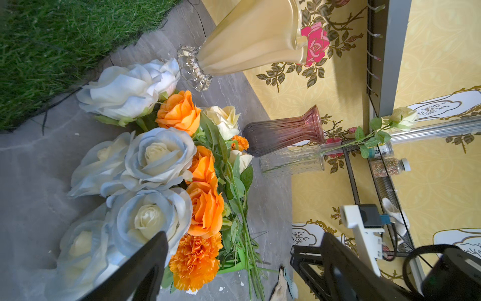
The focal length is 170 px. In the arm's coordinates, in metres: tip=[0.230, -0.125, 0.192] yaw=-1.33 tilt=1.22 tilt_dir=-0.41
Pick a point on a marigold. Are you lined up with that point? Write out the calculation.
Marigold: pixel (194, 262)
Going straight down, the gripper lands at: (131, 232)
Error right in the image ≈ 0.090 m
Error up in the image ≈ -0.040 m
Image right, in the arm's axes = (cos(yaw), sin(yaw)) = (cos(-1.33), sin(-1.33)) = (0.238, -0.971)
Image up, in the arm's axes = (-sin(yaw), cos(yaw)) = (0.971, 0.238)
Move = error right × image right + error up × image up = 0.090 × (0.238, -0.971) + (-0.040) × (0.971, 0.238) = (-0.017, -0.097) m
New position = tip + move = (0.230, -0.125) + (-0.017, -0.097) = (0.213, -0.222) m
Distance to move = √((-0.017)² + (-0.097)²) = 0.098 m
Lined up (within 0.02 m)? 0.098 ≥ 0.02, so no
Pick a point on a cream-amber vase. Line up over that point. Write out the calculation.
Cream-amber vase: pixel (256, 38)
Going straight down, the gripper lands at: (131, 232)
Error right in the image ≈ 0.080 m
Error up in the image ≈ 0.253 m
Image right, in the arm's axes = (cos(yaw), sin(yaw)) = (cos(-1.33), sin(-1.33)) = (0.238, -0.971)
Image up, in the arm's axes = (-sin(yaw), cos(yaw)) = (0.971, 0.238)
Move = error right × image right + error up × image up = 0.080 × (0.238, -0.971) + 0.253 × (0.971, 0.238) = (0.265, -0.017) m
New position = tip + move = (0.230, -0.125) + (0.265, -0.017) = (0.495, -0.142) m
Distance to move = √(0.265² + (-0.017)²) = 0.266 m
Lined up already (within 0.02 m)? 0.266 ≥ 0.02, so no
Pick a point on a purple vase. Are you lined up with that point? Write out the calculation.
Purple vase: pixel (271, 135)
Going straight down, the gripper lands at: (131, 232)
Error right in the image ≈ 0.323 m
Error up in the image ≈ 0.212 m
Image right, in the arm's axes = (cos(yaw), sin(yaw)) = (cos(-1.33), sin(-1.33)) = (0.238, -0.971)
Image up, in the arm's axes = (-sin(yaw), cos(yaw)) = (0.971, 0.238)
Move = error right × image right + error up × image up = 0.323 × (0.238, -0.971) + 0.212 × (0.971, 0.238) = (0.283, -0.263) m
New position = tip + move = (0.230, -0.125) + (0.283, -0.263) = (0.513, -0.388) m
Distance to move = √(0.283² + (-0.263)²) = 0.386 m
Lined up (within 0.02 m)? 0.386 ≥ 0.02, so no
